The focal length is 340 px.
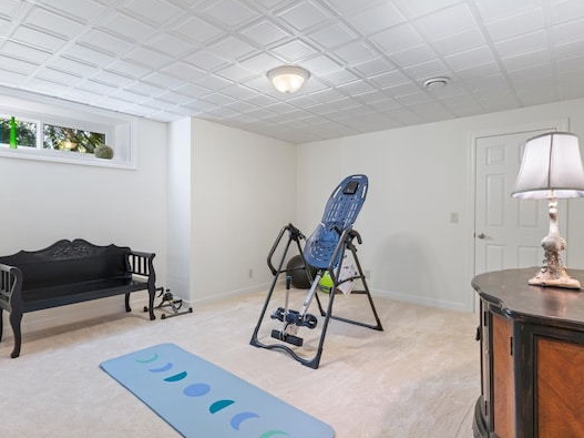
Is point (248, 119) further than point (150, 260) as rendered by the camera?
Yes

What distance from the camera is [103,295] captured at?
323 centimetres

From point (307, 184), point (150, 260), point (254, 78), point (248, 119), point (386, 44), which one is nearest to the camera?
point (386, 44)

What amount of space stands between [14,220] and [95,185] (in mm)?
836

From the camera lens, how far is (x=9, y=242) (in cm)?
319

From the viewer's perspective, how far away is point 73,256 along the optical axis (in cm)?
345

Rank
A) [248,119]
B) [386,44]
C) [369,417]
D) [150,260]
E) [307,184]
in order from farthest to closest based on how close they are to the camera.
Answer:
[307,184] > [248,119] > [150,260] > [386,44] > [369,417]

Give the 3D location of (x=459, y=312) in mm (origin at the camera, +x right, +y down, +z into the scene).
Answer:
(1993, 1113, 4211)

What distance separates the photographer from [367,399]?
221cm

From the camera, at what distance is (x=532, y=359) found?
4.39ft

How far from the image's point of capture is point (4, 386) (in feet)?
7.33

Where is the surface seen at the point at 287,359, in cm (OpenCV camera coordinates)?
(-4, 113, 276)

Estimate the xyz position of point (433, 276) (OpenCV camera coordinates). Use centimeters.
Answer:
(180, 73, 447)

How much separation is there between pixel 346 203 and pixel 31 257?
3.10 m

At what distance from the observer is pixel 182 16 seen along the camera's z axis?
6.57ft

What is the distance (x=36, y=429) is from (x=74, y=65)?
253 cm

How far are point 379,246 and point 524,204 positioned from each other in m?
1.77

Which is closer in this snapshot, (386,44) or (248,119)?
(386,44)

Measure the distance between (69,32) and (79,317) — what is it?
2.85 m

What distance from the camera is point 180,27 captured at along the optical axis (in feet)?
6.96

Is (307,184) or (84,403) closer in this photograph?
(84,403)

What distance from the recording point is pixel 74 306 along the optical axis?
361cm

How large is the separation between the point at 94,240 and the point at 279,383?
8.89ft
